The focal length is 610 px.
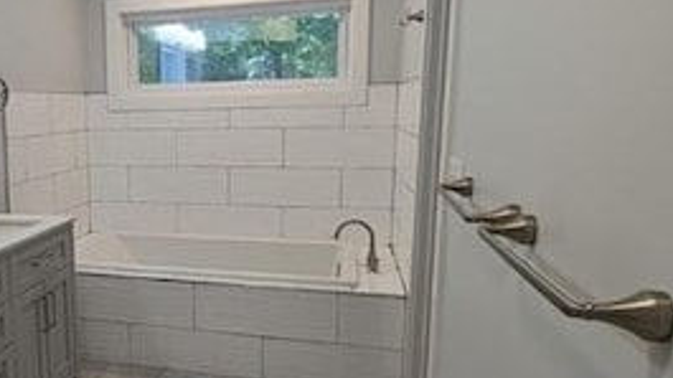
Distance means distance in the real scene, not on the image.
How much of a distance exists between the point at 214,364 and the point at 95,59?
206cm

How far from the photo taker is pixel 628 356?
2.83 feet

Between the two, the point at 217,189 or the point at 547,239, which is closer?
the point at 547,239

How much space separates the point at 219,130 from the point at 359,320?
4.95 feet

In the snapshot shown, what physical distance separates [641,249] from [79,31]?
3505 mm

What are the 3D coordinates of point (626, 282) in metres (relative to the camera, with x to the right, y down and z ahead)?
(0.32, 0.11, 0.87)

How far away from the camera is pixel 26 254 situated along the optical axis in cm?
209

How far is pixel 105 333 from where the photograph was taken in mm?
2923

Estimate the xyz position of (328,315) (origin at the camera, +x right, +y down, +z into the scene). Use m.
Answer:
(-0.07, 0.58, 2.90)

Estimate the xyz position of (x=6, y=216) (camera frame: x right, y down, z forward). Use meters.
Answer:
(-1.47, 0.12, 2.46)

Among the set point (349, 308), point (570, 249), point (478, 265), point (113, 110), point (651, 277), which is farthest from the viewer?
point (113, 110)

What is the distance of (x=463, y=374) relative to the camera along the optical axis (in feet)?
5.59

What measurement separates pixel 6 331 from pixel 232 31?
243 cm

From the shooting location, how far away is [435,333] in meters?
2.10

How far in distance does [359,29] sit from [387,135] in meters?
0.62

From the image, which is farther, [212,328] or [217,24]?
[217,24]

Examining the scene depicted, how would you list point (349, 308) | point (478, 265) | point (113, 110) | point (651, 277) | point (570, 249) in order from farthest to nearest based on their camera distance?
point (113, 110) → point (349, 308) → point (478, 265) → point (570, 249) → point (651, 277)

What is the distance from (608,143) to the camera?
94 centimetres

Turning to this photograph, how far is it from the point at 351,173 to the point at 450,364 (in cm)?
201

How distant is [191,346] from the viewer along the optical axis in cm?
292

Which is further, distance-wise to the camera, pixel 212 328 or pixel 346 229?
pixel 346 229

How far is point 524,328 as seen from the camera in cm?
124

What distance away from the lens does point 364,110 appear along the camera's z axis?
147 inches
